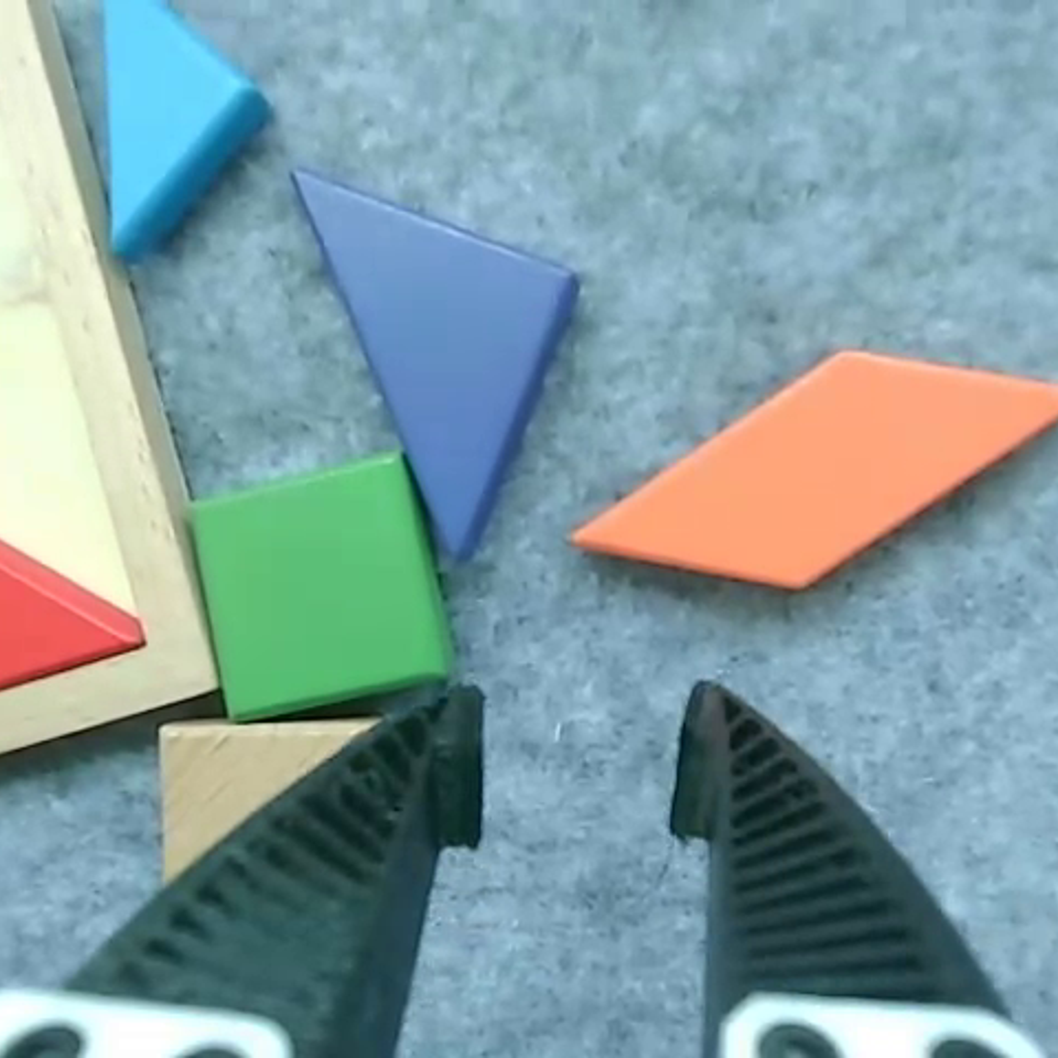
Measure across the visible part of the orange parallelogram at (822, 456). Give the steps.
True span ≈ 2.7 cm
Endpoints: (779, 391), (878, 540)
Span in the image = sqrt((878 - 779)^2 + (540 - 391)^2) = 179 px
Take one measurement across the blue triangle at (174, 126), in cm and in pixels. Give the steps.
True span ≈ 2.5 cm
Endpoints: (106, 129), (262, 123)
Span in the image = sqrt((262 - 106)^2 + (129 - 123)^2) = 156 px
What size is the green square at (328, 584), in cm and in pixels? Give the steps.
True span ≈ 3.7 cm
Endpoints: (207, 612), (435, 561)
Span in the image = sqrt((435 - 207)^2 + (612 - 561)^2) = 234 px
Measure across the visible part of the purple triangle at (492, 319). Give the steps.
True span ≈ 3.5 cm
Endpoints: (372, 368), (578, 285)
Span in the image = sqrt((578 - 372)^2 + (368 - 285)^2) = 222 px
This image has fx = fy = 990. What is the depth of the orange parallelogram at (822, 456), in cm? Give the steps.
Depth = focal length * true span / span in the image = 990 * 2.7 / 179 = 14.9 cm
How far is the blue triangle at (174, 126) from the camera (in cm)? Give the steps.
Depth = focal length * true span / span in the image = 990 * 2.5 / 156 = 15.9 cm
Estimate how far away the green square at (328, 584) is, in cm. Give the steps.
Depth = focal length * true span / span in the image = 990 * 3.7 / 234 = 15.7 cm
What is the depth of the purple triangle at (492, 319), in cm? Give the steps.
Depth = focal length * true span / span in the image = 990 * 3.5 / 222 = 15.6 cm
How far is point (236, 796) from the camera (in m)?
0.157
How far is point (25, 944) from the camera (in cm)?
16.9
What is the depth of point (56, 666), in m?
0.160
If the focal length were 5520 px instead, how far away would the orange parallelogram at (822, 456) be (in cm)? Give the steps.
Depth = focal length * true span / span in the image = 5520 * 2.7 / 179 = 83.3 cm
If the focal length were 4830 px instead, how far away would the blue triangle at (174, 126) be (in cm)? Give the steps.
Depth = focal length * true span / span in the image = 4830 * 2.5 / 156 = 77.4 cm
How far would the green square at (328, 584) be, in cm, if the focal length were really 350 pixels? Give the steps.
Depth = focal length * true span / span in the image = 350 * 3.7 / 234 = 5.5 cm
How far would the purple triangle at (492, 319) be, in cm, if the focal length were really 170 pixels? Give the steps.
Depth = focal length * true span / span in the image = 170 * 3.5 / 222 = 2.7 cm
